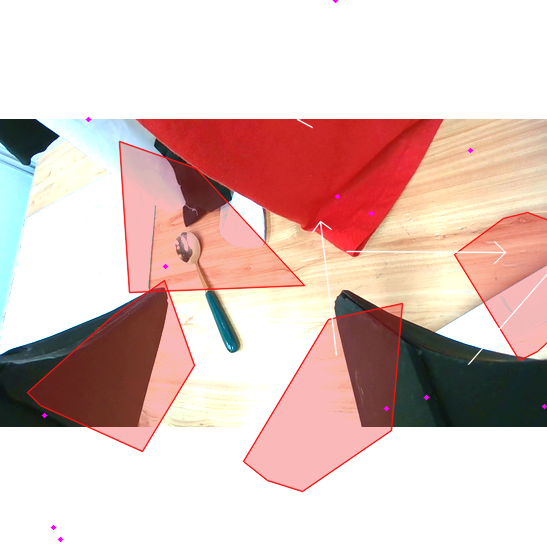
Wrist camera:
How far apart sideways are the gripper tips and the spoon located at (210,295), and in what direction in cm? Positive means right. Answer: -5.1
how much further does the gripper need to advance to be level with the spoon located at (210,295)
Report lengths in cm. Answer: 12.4
